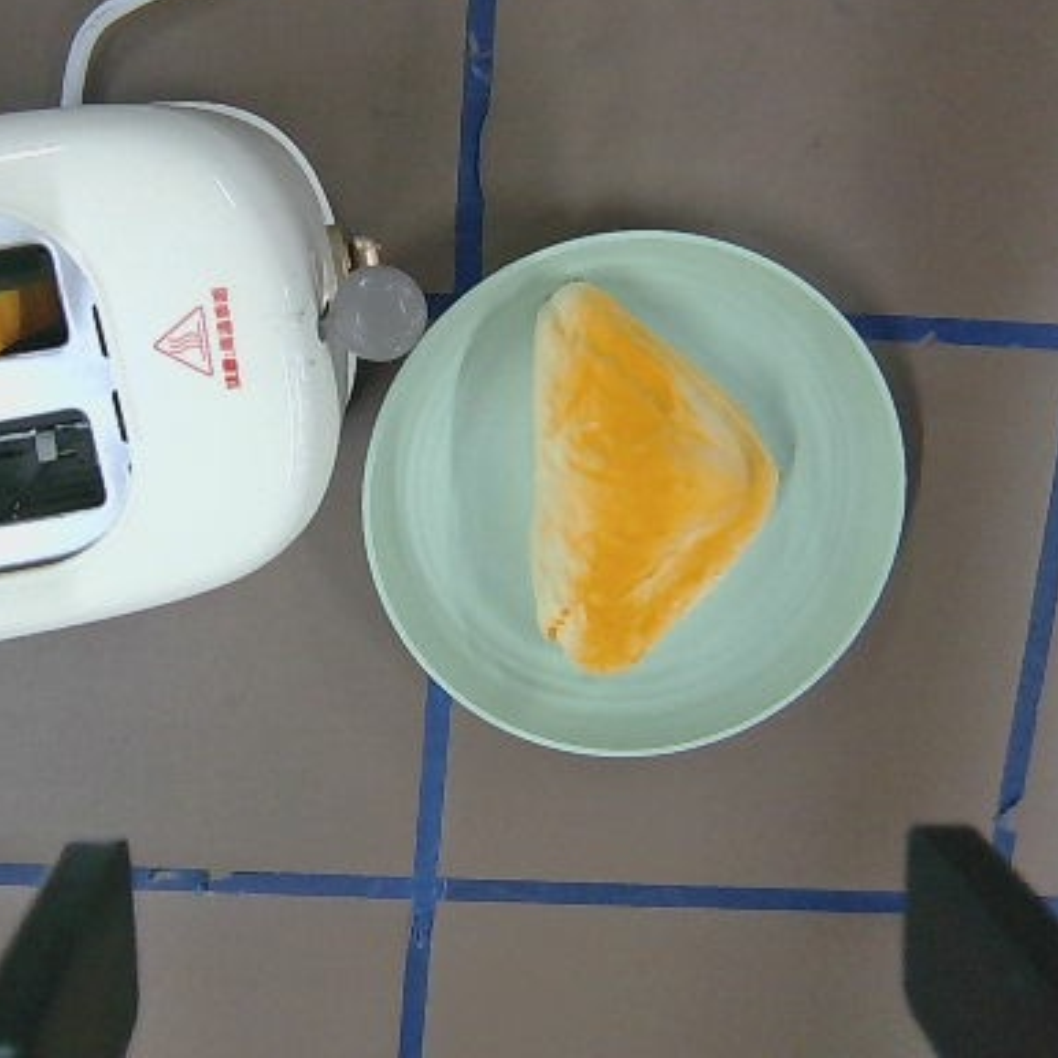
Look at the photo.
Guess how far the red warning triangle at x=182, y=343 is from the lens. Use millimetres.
308 millimetres, roughly.

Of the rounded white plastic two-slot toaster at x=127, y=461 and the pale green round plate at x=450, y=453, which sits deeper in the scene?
The pale green round plate, it's more distant.

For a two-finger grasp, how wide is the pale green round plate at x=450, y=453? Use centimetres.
Something like 19.9 centimetres.

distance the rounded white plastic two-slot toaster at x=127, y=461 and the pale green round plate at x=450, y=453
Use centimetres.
I get 17.9 centimetres.

